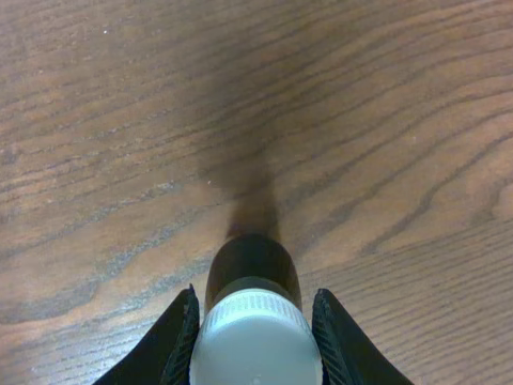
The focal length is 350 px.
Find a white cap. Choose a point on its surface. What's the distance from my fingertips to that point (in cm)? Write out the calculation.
Where the fingertips would meet: at (256, 318), depth ~ 9.5 cm
White cap: at (254, 347), depth ~ 7.2 cm
Forward = object depth - fingertip depth = 7.2 - 9.5 = -2.3 cm
Right of the fingertips ~ 0.0 cm
Down from the fingertips ~ -0.2 cm
Distance = sqrt(forward**2 + right**2 + down**2) = sqrt((-2.3)**2 + 0.0**2 + (-0.2)**2) = 2.3 cm
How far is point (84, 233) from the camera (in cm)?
18.4
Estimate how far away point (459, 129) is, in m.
0.194
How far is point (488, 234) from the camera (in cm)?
19.1
